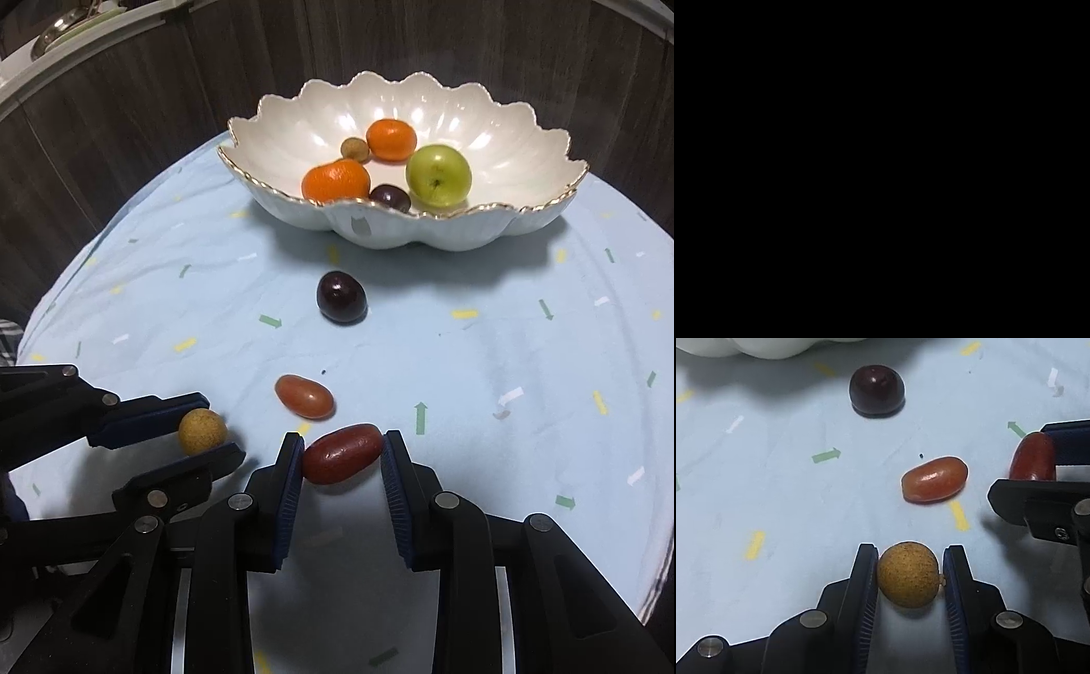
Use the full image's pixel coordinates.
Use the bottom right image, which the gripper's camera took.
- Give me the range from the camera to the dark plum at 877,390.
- The estimated depth of the dark plum at 877,390 from the camera is 16.7 centimeters.
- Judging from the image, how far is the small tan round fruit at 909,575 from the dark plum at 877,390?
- In the real scene, the small tan round fruit at 909,575 and the dark plum at 877,390 are separated by 10.0 centimeters, point to point.
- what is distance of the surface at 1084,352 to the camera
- The distance between the lens and the surface at 1084,352 is 19.0 centimeters.
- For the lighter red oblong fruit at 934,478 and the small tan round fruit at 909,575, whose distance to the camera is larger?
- Measured from the camera, the farther of the lighter red oblong fruit at 934,478 and the small tan round fruit at 909,575 is the lighter red oblong fruit.
